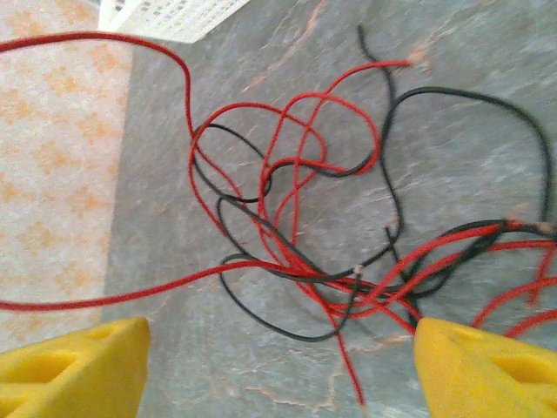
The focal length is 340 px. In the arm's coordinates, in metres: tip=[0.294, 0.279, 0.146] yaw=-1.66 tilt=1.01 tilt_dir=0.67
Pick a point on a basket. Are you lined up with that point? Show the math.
Basket: pixel (178, 21)
Spot straight below the gripper: (463, 307)
Error right in the picture ≈ -0.233 m
Error up in the picture ≈ 0.284 m
Picture right, in the arm's axes = (cos(yaw), sin(yaw)) = (cos(-1.66), sin(-1.66)) = (-0.089, -0.996)
Picture up, in the arm's axes = (-sin(yaw), cos(yaw)) = (0.996, -0.089)
Move = error right * picture right + error up * picture up = -0.233 * (-0.089, -0.996) + 0.284 * (0.996, -0.089) = (0.304, 0.207) m
New position = tip + move = (0.294, 0.279) + (0.304, 0.207) = (0.598, 0.486) m
Length of the move = sqrt(0.304^2 + 0.207^2) = 0.368 m
Lined up (within 0.02 m)? 0.368 >= 0.02, so no
